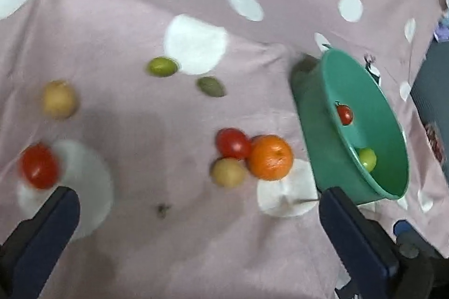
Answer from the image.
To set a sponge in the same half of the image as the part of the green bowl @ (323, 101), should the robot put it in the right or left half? right
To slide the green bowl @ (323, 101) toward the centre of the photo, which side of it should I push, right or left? right
